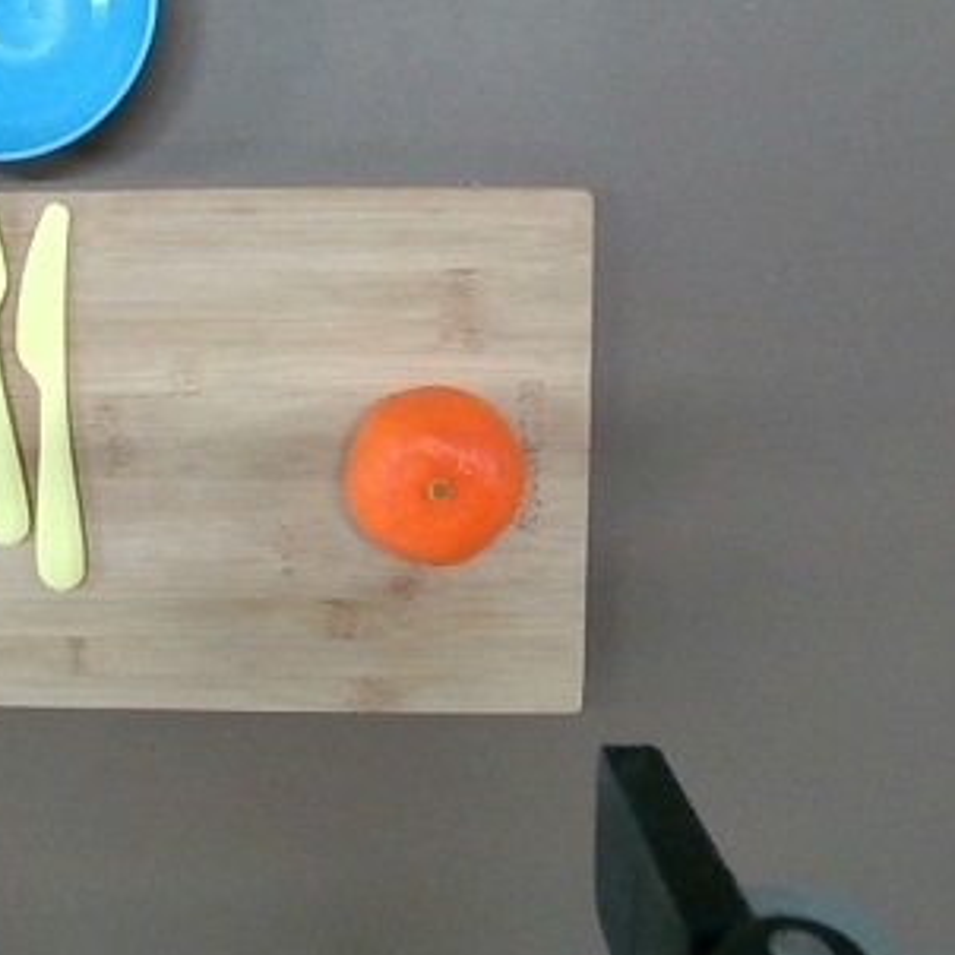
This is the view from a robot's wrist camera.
1. How wide is the orange located at (437,463) where the fingers would close on it?
0.069 meters
2. How far is the orange located at (437,463) from where the picture was taken?
0.488 meters
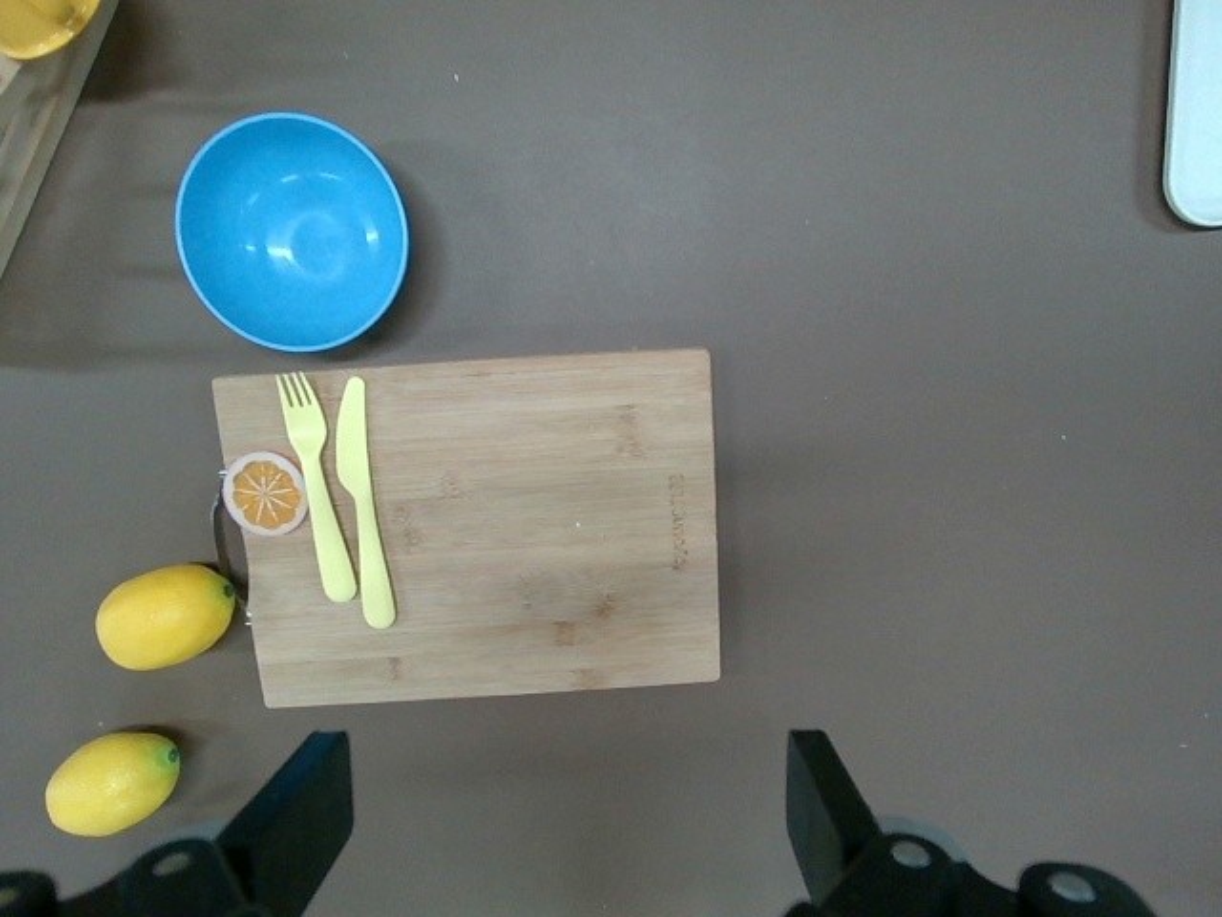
3. How wide is the orange-slice disc located at (264,488) where the fingers would close on it?
0.054 meters
4. How far is the yellow knife located at (350,430) from where the picture was taken?
0.489 meters
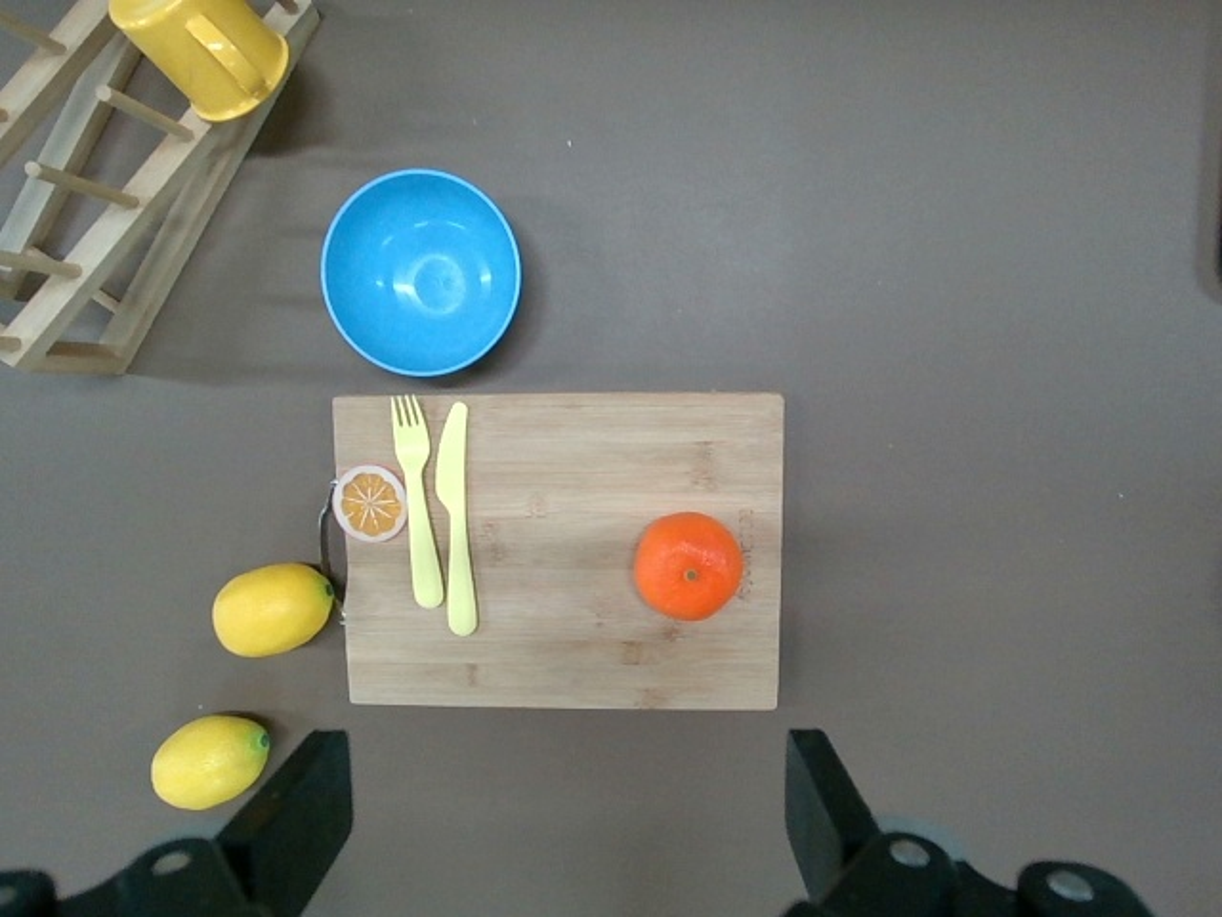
5. How far is the blue bowl located at (422,266) from where the picture was taken?
0.524 meters
